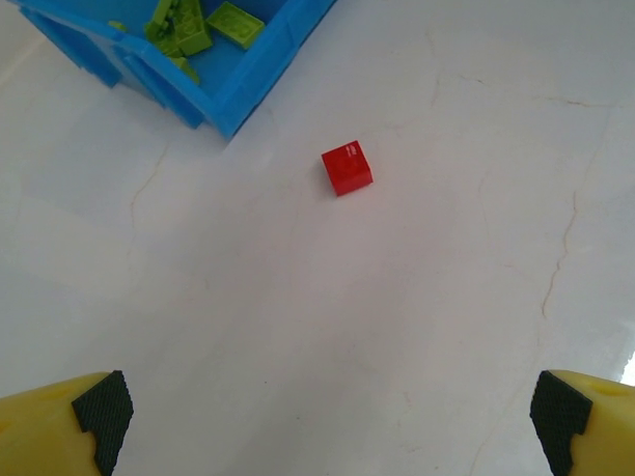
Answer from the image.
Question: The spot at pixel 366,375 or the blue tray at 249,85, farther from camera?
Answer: the blue tray at 249,85

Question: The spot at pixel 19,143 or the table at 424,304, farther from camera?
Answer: the spot at pixel 19,143

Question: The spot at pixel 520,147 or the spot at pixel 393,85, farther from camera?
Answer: the spot at pixel 393,85

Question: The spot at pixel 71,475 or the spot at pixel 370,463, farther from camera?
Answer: the spot at pixel 370,463

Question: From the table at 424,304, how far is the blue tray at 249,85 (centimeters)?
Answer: ~23.1 centimetres

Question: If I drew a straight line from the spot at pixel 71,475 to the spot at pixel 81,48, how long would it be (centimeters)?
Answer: ~43.5 centimetres

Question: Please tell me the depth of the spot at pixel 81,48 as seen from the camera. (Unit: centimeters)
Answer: ~39.6 centimetres

